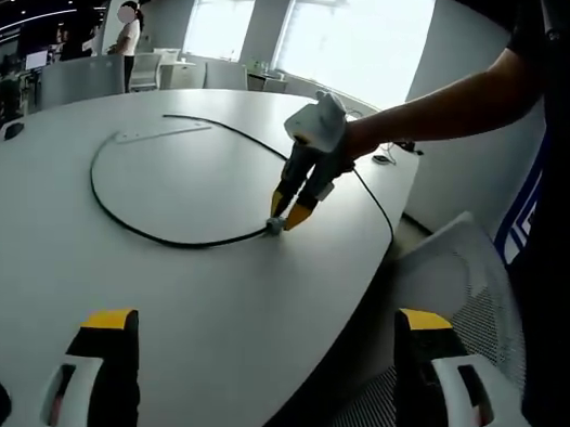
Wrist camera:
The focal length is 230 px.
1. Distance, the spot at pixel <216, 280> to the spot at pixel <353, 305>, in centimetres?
Roughly 18.1 cm
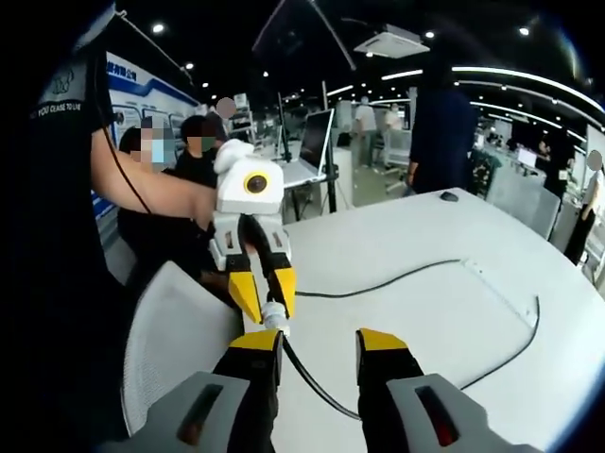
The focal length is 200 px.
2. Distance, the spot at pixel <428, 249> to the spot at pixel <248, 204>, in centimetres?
Roughly 51.5 cm
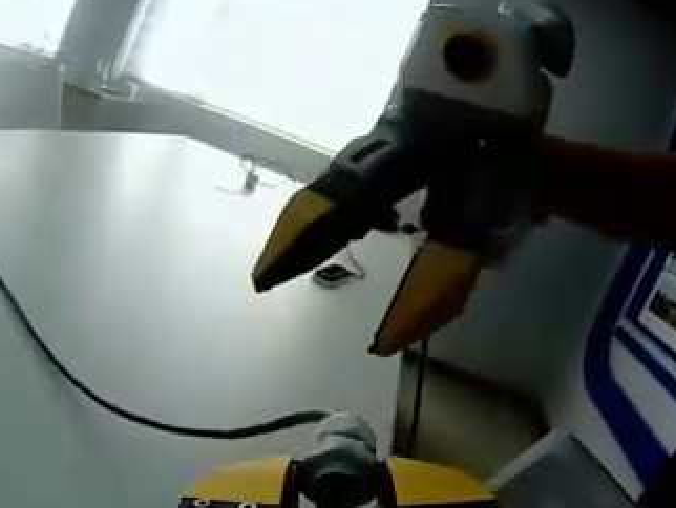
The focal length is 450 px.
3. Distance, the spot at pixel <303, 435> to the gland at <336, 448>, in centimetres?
Roughly 34.1 cm
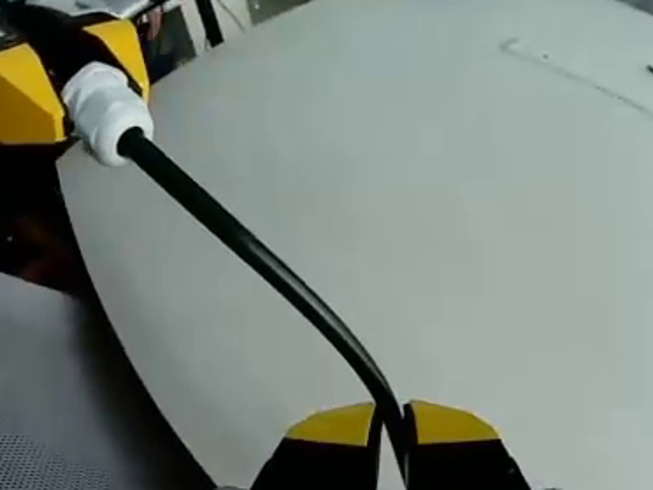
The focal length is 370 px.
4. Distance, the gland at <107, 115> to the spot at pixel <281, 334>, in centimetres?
Roughly 19.4 cm
